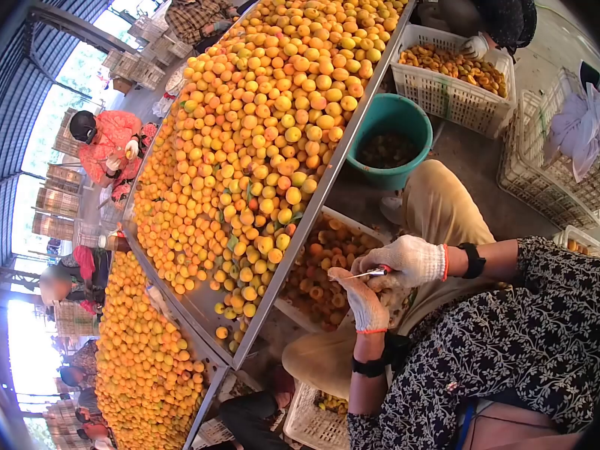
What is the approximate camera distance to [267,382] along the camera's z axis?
0.875m

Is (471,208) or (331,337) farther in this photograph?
(331,337)

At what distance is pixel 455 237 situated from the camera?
0.371 metres

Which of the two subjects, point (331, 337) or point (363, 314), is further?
point (331, 337)

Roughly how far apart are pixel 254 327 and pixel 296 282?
229 millimetres

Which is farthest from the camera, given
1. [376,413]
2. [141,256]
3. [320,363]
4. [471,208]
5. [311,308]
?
[141,256]

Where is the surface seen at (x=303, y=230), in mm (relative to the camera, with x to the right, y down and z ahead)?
(7, 13, 510)

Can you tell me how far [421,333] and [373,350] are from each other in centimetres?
9.9

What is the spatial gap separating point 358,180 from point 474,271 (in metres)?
0.665

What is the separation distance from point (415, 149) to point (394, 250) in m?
0.623

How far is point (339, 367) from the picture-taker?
0.457 meters

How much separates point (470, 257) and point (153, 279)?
0.960 meters

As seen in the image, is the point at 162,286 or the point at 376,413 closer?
the point at 376,413

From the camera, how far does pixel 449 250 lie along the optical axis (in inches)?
12.33

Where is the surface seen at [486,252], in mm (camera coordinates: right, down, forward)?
(309, 43, 286)

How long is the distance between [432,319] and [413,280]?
0.105m

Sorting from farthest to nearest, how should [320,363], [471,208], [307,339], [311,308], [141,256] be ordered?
[141,256]
[311,308]
[307,339]
[320,363]
[471,208]

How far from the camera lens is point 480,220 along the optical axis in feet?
1.188

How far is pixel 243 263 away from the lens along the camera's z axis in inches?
22.61

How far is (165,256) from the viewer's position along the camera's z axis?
0.743 meters

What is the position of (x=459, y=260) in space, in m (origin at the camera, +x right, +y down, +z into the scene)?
(0.250, 0.054, 0.294)

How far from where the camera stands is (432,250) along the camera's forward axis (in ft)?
1.056

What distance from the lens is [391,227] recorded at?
0.845 m
